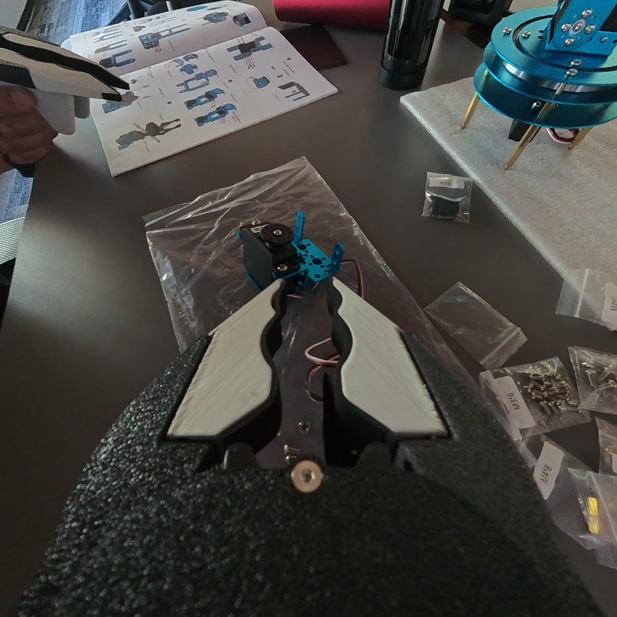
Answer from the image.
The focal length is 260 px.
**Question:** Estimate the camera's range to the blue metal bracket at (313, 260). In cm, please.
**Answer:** Somewhere near 20.2 cm.

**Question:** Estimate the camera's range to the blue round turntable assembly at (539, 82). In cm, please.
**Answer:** Somewhere near 19.5 cm.

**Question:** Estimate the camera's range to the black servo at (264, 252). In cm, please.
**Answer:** Somewhere near 17.2 cm.

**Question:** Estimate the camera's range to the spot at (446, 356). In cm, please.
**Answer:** Somewhere near 18.1 cm.

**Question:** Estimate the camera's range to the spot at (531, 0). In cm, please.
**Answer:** Somewhere near 40.3 cm.

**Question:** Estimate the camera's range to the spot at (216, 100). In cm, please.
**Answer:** Somewhere near 33.6 cm.

